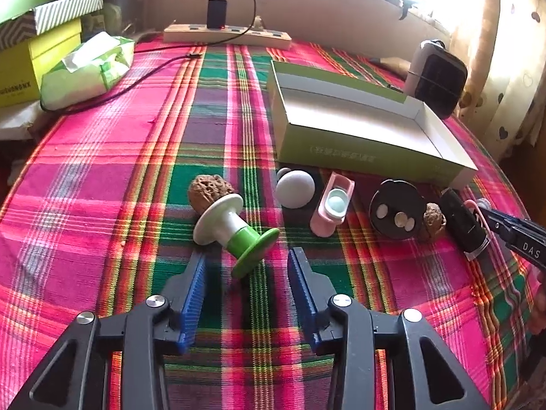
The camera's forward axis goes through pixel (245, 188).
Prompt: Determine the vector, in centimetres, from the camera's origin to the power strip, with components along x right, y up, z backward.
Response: (-9.1, 30.7, -39.1)

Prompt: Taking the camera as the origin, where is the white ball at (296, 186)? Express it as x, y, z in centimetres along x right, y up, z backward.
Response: (3.0, 0.4, -14.8)

